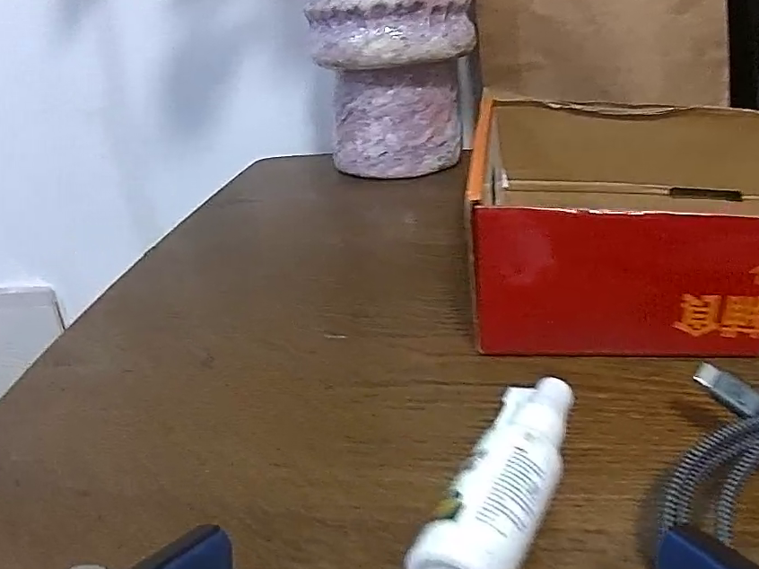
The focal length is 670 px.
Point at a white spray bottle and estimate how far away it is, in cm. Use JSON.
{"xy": [495, 485], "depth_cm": 19.1}
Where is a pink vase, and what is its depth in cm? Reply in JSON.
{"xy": [392, 27], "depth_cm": 44.3}
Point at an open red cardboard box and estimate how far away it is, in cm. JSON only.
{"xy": [719, 287], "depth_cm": 26.6}
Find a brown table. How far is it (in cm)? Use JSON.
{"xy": [271, 350], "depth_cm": 31.4}
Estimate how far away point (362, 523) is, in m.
0.219
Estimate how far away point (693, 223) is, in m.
0.251
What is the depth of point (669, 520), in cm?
18.7
